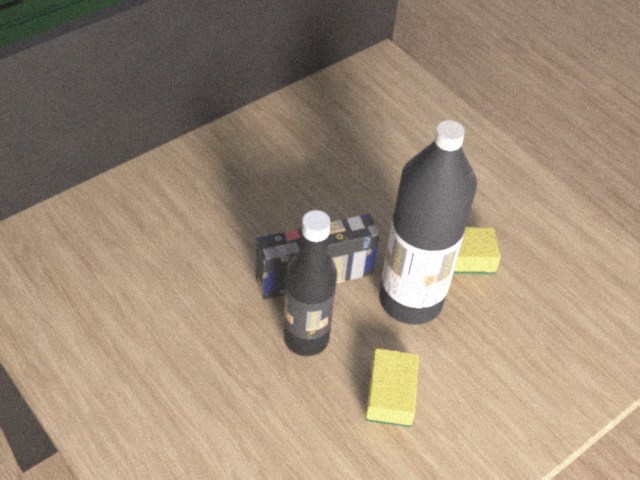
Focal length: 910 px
Operator: Estimate the distance from the camera to the box @ (343,247). Use cm. Reply in plain English.
Robot: From the viewpoint of this photo, the box @ (343,247) is 116.8 cm away.
Operator: Determine the distance from the bottle @ (427,228) to the box @ (343,247). Use cm. Reply in plain English.
Robot: The bottle @ (427,228) and the box @ (343,247) sit about 16.0 cm from each other.
Operator: distance camera the sponge @ (392,388)
Use cm. Reply in plain English.
Robot: As far as I can tell, the sponge @ (392,388) is 109.0 cm from the camera.
Operator: Please report the distance between the lens and the bottle @ (427,228). Use cm. Reply in plain English.
Robot: Seen from the camera, the bottle @ (427,228) lies at a depth of 104.1 cm.
Operator: Please verify whether the lens is less than 300 cm from point (393,249).
Robot: Yes.
Operator: whats closer to the camera point (235,228) or point (299,324)
Reply in plain English.
Robot: Looking at point (235,228) and point (299,324), what sits nearer the lens is point (299,324).
Operator: which one is more distant point (466,241) or point (441,236)
Reply in plain English.
Robot: Between point (466,241) and point (441,236), the greater distance from the camera belongs to point (466,241).
